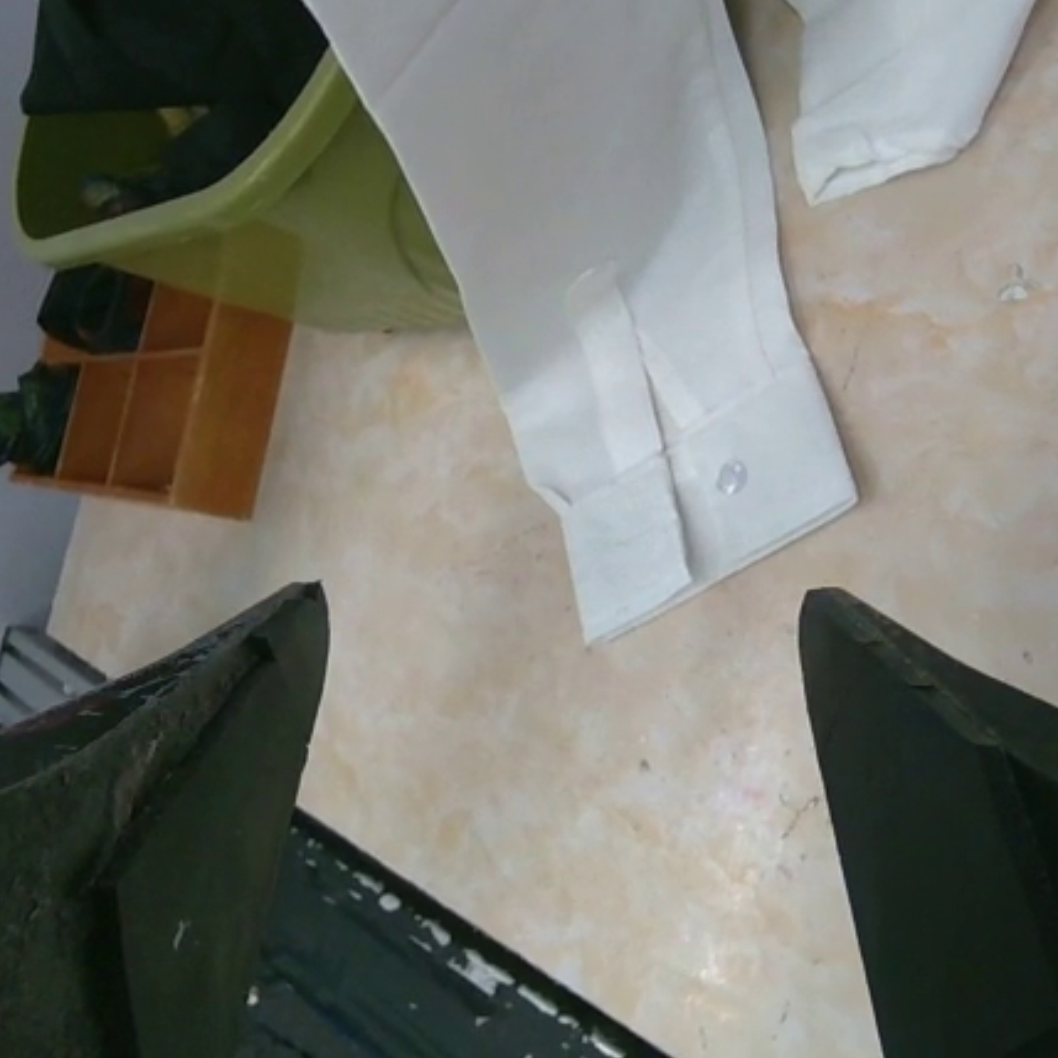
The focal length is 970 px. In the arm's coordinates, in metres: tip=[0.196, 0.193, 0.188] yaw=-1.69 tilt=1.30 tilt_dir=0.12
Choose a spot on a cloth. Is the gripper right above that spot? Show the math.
Cloth: pixel (531, 38)
Where the gripper would land: (974, 706)
Error right in the image ≈ -0.057 m
Error up in the image ≈ 0.184 m
Image right, in the arm's axes = (cos(yaw), sin(yaw)) = (cos(-1.69), sin(-1.69)) = (-0.119, -0.993)
Image up, in the arm's axes = (-sin(yaw), cos(yaw)) = (0.993, -0.119)
Move = error right × image right + error up × image up = -0.057 × (-0.119, -0.993) + 0.184 × (0.993, -0.119) = (0.189, 0.035) m
Target = tip + move = (0.196, 0.193) + (0.189, 0.035) = (0.385, 0.228) m
Length of the move = √(0.189² + 0.035²) = 0.192 m
Lined up (within 0.02 m)? 0.192 ≥ 0.02, so no
